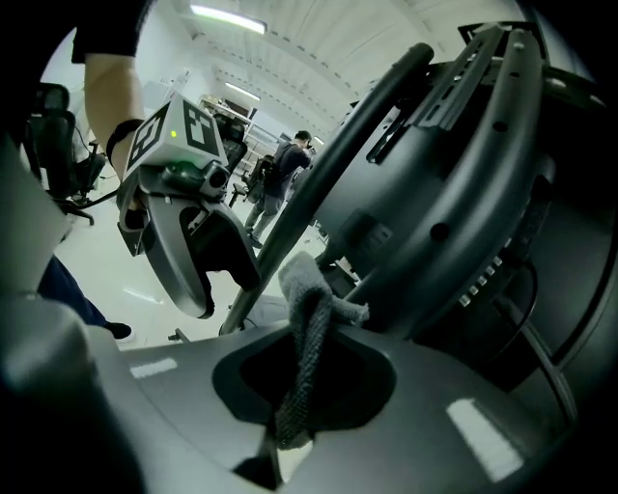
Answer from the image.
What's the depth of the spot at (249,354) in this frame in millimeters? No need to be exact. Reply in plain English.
That's 57 mm.
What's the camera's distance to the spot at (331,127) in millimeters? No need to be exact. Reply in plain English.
Around 3536 mm.
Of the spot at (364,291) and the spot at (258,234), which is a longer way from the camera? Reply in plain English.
That would be the spot at (258,234).
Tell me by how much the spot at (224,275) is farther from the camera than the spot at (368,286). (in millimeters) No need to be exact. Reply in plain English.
That's about 1056 mm.
